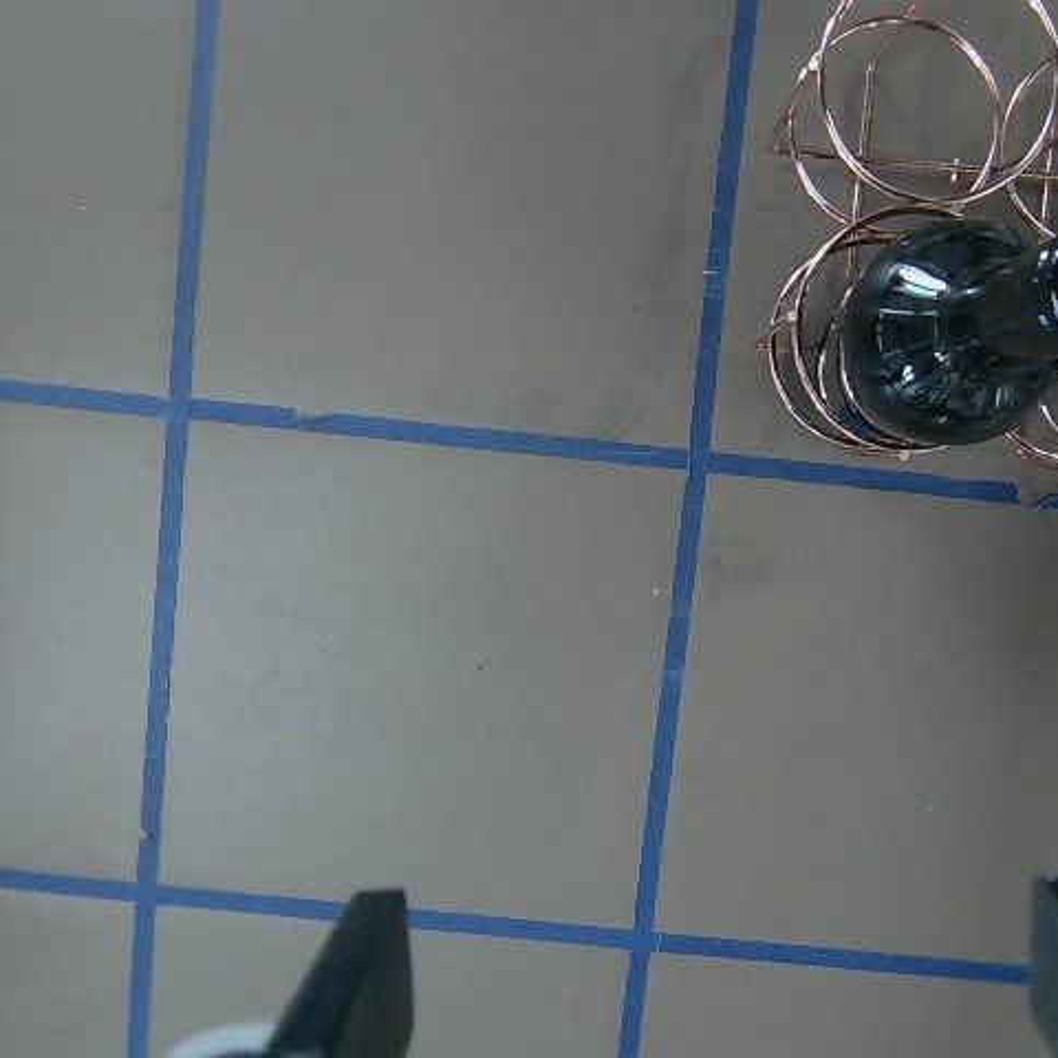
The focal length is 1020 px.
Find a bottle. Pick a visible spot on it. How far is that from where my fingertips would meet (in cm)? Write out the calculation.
Where the fingertips would meet: at (714, 905), depth ≈ 16.0 cm
Bottle: at (968, 318), depth ≈ 27.8 cm
Forward = object depth - fingertip depth = 27.8 - 16.0 = 11.8 cm
Right of the fingertips ≈ 7.7 cm
Down from the fingertips ≈ -11.6 cm
Distance = sqrt(forward^2 + right^2 + down^2) = sqrt(11.8^2 + 7.7^2 + (-11.6)^2) = 18.3 cm
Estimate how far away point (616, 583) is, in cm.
48.8
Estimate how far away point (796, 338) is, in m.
0.42
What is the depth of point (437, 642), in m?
0.49
